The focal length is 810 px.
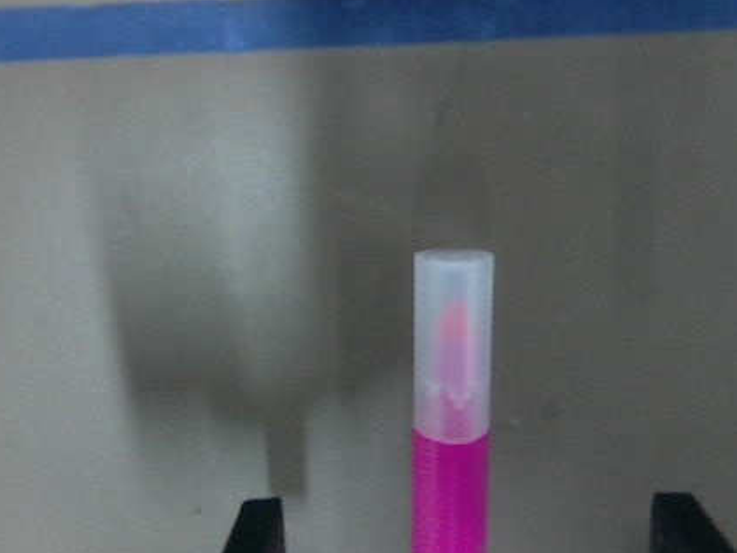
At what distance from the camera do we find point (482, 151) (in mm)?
161

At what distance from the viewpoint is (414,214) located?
164mm

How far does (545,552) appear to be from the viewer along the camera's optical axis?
0.592ft

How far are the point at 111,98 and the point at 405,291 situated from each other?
0.227 feet

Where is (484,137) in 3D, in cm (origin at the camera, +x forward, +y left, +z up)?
(16.0, -2.3, 2.8)

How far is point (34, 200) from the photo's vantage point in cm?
16.2

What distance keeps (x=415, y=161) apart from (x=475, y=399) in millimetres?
50

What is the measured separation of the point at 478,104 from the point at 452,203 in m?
0.021

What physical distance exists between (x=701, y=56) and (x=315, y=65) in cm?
7.6

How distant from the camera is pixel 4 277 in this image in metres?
0.165

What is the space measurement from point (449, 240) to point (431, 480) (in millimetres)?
50

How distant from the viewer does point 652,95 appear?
0.520 feet

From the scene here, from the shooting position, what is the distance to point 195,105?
0.520ft

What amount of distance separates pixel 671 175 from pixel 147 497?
0.421 ft

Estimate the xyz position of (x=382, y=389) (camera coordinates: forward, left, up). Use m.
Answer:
(0.172, -0.003, -0.024)

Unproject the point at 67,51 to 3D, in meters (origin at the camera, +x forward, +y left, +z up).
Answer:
(0.156, 0.057, 0.043)

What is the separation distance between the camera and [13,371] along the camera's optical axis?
0.170m

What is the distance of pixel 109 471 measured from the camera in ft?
0.574
